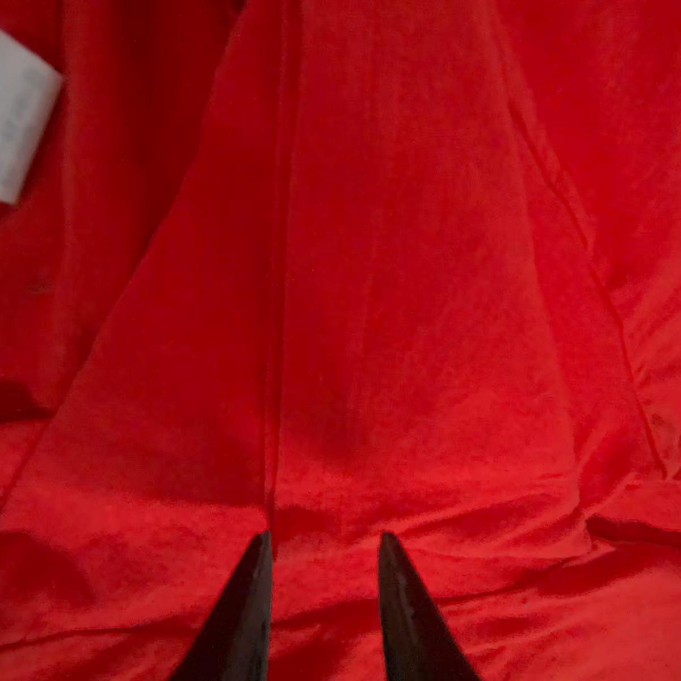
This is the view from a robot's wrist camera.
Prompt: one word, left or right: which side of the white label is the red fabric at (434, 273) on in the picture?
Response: Right

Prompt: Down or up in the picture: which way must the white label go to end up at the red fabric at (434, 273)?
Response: Down

